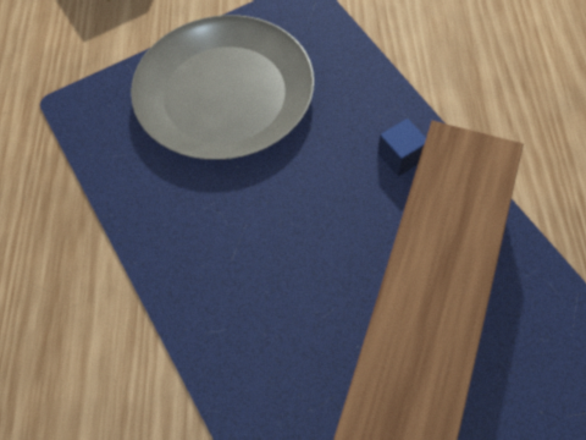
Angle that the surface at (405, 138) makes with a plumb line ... 90°
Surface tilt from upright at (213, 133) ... 90°
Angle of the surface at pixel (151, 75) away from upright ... 61°
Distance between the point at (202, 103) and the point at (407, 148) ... 180 mm
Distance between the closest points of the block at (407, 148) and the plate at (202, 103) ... 65 mm
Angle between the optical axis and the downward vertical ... 28°
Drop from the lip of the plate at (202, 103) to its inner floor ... 14 mm
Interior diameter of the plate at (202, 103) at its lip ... 151 mm
